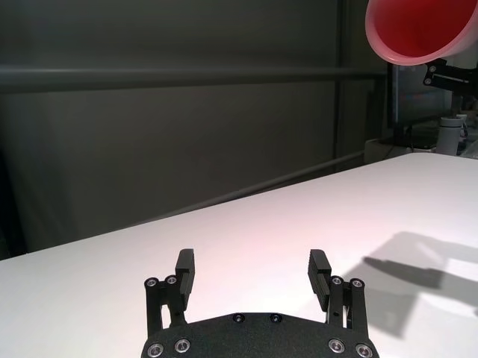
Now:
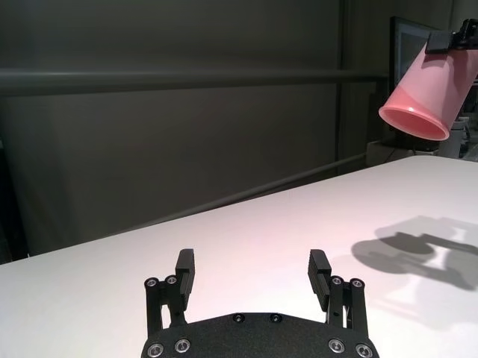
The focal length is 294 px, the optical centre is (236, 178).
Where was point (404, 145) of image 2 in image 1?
[402, 143]
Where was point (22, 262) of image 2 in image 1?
[20, 258]
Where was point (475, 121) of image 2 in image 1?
[473, 118]
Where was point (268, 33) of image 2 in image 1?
[267, 31]
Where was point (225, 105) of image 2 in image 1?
[224, 102]
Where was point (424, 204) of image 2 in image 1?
[422, 201]
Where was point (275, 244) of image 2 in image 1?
[273, 241]
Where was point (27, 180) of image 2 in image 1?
[25, 177]
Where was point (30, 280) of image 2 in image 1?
[29, 276]
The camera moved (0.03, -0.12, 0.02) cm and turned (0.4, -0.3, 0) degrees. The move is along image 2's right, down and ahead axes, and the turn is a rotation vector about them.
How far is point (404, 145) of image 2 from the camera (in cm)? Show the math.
In image 1: (402, 143)
Lens distortion: small
With the camera's turn undone = (402, 143) rotated by (-0.4, 0.3, 0) degrees = (404, 145)
Shift in x = 404 − 404 = 0 px, too small to triangulate
Estimated depth ≈ 119.4 cm
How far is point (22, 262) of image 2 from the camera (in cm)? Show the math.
In image 1: (20, 258)
Lens distortion: small
With the camera's turn undone = (20, 258) rotated by (-0.4, 0.3, 0) degrees = (22, 260)
Shift in y = 260 − 262 = -2 px, too small to triangulate
Estimated depth ≈ 36.1 cm
